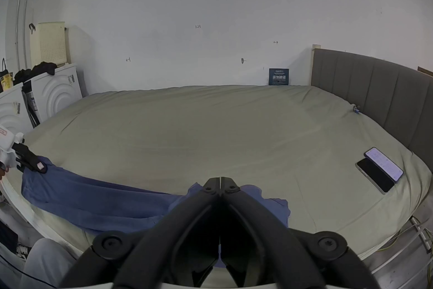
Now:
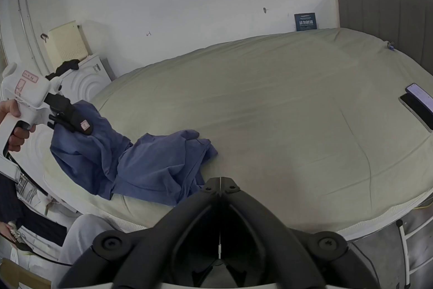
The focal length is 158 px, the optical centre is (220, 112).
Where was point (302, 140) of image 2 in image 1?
hidden
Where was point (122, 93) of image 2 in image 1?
[91, 116]
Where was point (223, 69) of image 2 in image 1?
[192, 119]
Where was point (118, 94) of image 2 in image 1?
[86, 116]
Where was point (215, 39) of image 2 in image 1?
[190, 80]
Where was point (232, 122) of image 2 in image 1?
[192, 179]
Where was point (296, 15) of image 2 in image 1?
[271, 70]
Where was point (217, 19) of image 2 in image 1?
[196, 61]
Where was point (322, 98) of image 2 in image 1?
[279, 164]
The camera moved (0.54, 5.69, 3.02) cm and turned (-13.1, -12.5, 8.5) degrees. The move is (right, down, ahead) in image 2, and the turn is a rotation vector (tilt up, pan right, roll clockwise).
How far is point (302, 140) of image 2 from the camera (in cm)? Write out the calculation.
In image 1: hidden, so can't triangulate
Estimated depth ≈ 27.2 cm
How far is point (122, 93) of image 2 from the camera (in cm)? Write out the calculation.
In image 1: (91, 116)
Lens distortion: too large to triangulate
Estimated depth ≈ 82.8 cm
